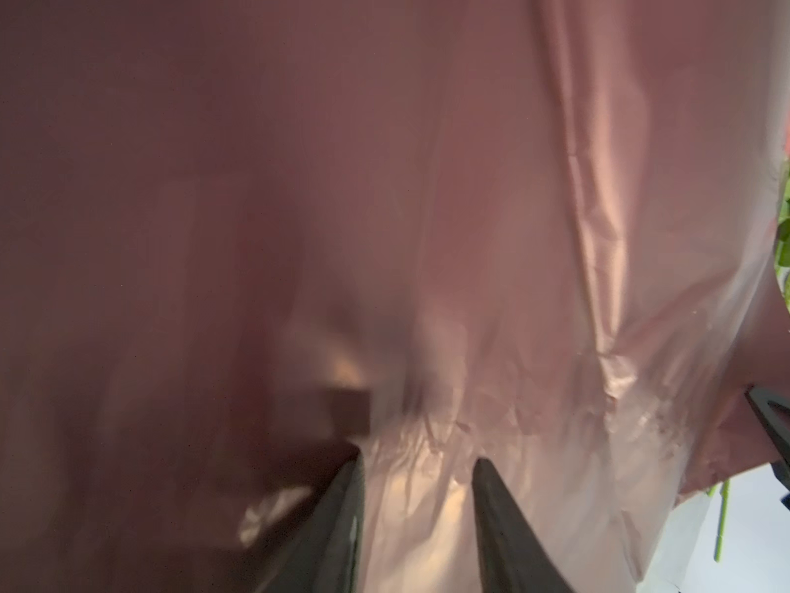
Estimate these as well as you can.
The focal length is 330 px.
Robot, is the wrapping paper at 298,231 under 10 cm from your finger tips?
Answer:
yes
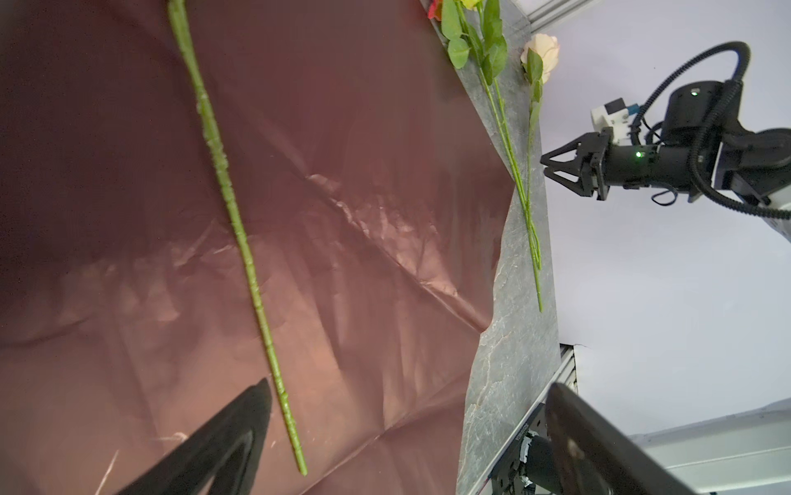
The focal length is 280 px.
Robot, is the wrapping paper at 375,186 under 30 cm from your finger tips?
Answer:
yes
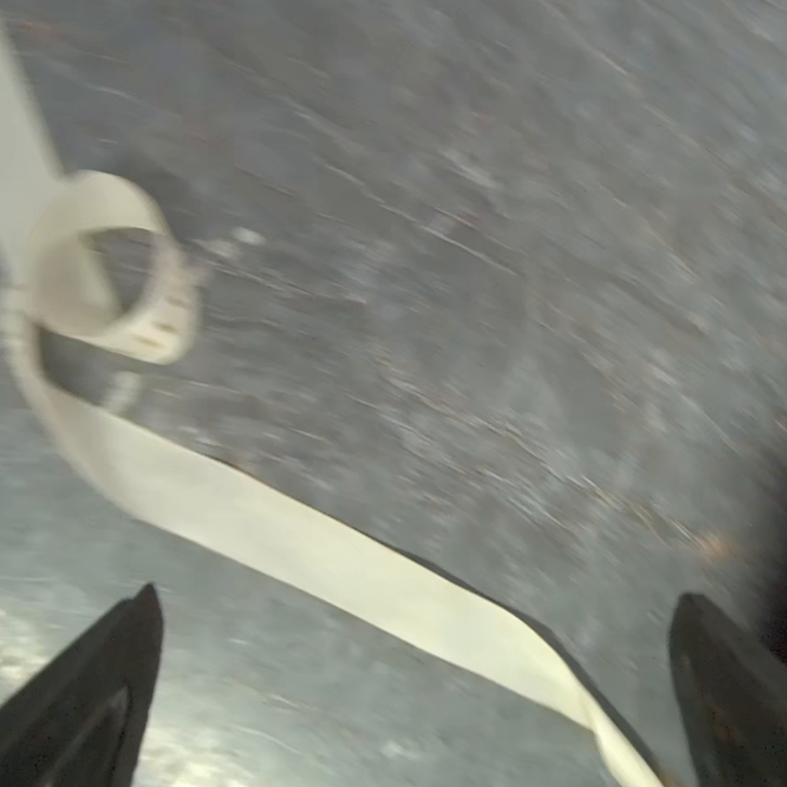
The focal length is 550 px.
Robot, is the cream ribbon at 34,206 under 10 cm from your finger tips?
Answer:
no
